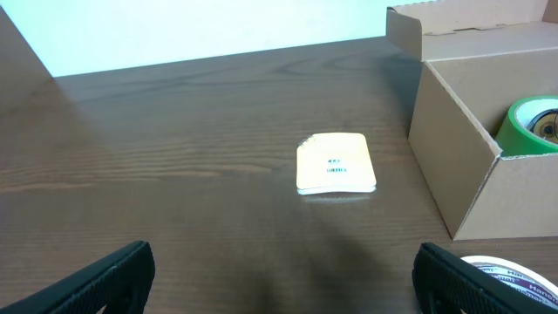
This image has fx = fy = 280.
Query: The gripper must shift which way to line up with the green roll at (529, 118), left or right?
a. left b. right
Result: b. right
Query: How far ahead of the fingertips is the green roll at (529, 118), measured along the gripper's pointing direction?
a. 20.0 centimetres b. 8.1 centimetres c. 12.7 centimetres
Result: a. 20.0 centimetres
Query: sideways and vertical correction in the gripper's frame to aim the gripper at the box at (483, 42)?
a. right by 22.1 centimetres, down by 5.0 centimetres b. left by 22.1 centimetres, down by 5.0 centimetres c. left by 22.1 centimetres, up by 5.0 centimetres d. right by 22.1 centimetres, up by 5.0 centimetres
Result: d. right by 22.1 centimetres, up by 5.0 centimetres
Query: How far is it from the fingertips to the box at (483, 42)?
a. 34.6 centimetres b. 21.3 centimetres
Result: a. 34.6 centimetres
